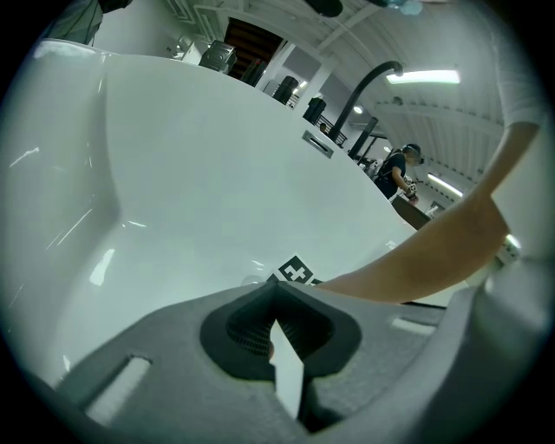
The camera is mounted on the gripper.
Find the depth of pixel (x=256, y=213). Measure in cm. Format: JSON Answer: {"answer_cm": 37.7}
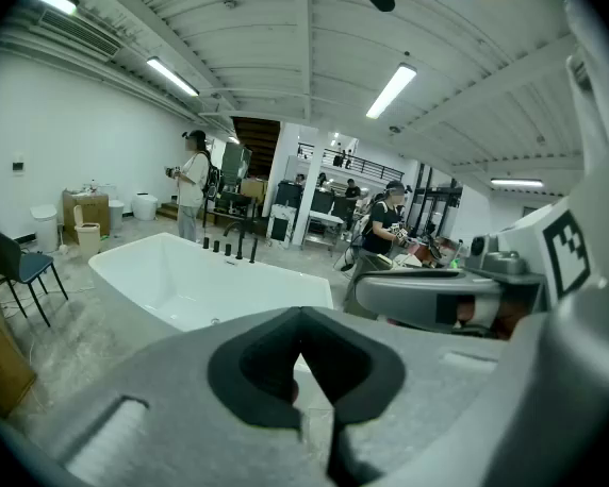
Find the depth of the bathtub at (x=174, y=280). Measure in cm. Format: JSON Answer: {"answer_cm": 118.7}
